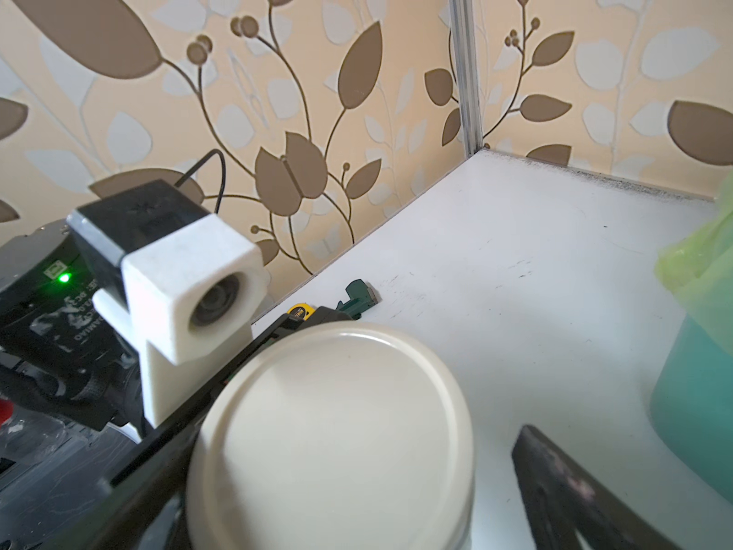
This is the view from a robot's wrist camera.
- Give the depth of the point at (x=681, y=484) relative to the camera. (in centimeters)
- About 29.6 cm.
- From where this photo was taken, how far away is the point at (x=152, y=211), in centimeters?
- About 9.6 cm.
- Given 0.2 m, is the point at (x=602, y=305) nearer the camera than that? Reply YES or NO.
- NO.
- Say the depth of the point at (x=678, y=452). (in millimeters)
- About 298 mm.
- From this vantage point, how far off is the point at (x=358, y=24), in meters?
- About 0.571 m.
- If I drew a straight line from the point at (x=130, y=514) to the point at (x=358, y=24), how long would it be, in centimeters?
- About 70.2 cm.
